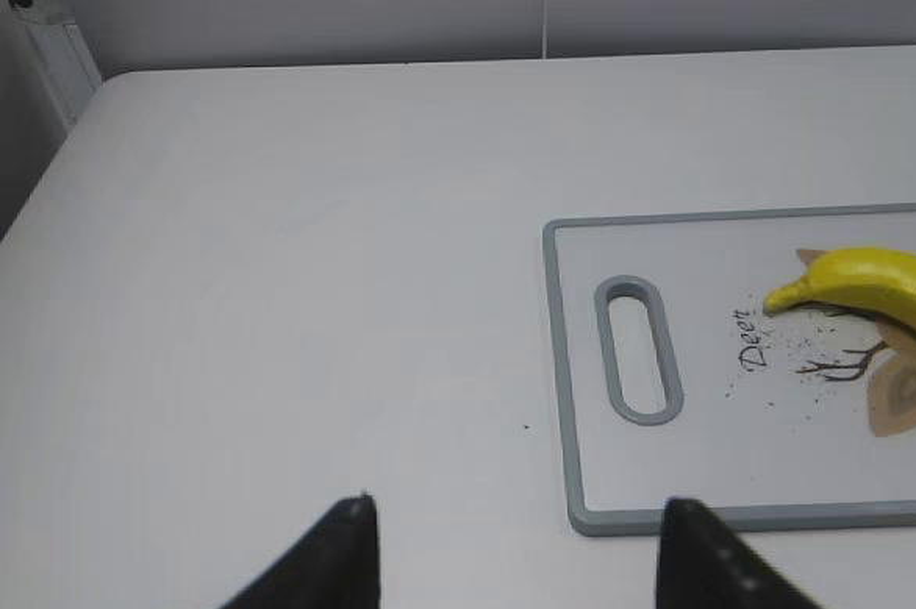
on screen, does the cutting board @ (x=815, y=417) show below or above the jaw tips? Above.
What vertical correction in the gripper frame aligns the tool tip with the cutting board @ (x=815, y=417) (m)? Down 0.102 m.
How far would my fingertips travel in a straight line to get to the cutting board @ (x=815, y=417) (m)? About 0.328 m.
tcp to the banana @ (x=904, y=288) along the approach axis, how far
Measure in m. About 0.310 m.
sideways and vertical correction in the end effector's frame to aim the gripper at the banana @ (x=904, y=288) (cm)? Right 21.5 cm, then down 4.3 cm.
